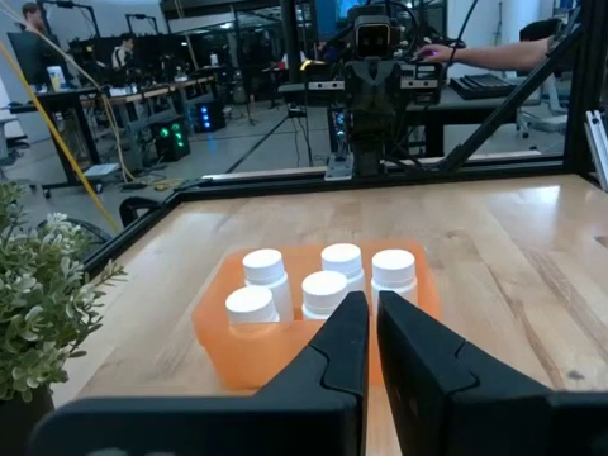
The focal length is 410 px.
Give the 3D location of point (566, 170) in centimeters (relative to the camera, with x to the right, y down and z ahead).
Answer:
(45.1, -9.9, 67.2)

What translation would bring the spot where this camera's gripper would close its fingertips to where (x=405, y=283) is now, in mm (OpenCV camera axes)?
(69, 26, 233)

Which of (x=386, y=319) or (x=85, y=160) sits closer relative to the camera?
(x=386, y=319)

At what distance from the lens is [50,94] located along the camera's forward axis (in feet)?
11.357

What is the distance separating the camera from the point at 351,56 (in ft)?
1.820

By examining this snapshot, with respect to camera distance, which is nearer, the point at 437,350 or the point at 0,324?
the point at 437,350

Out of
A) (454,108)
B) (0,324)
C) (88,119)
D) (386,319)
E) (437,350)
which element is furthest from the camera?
(88,119)

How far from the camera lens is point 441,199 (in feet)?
2.116

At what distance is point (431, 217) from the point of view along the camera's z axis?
587 mm

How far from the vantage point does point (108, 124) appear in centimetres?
381.5

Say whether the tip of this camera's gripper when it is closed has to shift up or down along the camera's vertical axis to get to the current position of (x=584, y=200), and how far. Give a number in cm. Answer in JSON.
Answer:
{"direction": "up", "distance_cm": 6.0}

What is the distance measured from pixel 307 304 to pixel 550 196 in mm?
475

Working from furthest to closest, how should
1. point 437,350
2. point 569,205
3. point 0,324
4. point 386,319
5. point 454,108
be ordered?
point 454,108
point 569,205
point 0,324
point 386,319
point 437,350

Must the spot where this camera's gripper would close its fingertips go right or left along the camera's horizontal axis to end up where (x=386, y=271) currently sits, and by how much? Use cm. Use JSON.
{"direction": "right", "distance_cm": 5.3}

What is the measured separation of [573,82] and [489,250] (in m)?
0.374

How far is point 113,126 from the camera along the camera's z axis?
3627mm

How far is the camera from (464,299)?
39.5cm

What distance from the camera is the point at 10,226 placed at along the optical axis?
238 millimetres

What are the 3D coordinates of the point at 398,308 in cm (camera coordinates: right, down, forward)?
(2.1, 1.8, 9.1)

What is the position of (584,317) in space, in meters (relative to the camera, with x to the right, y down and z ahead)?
(0.247, 0.079, 0.342)

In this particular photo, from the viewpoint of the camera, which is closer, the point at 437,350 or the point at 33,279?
the point at 437,350

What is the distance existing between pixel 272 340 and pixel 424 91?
40.1cm

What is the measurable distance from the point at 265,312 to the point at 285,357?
0.122 feet

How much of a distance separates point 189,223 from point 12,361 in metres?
0.498

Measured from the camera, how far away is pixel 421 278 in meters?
0.374

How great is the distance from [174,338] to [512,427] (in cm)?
40.4

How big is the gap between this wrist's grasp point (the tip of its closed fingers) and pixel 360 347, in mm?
38
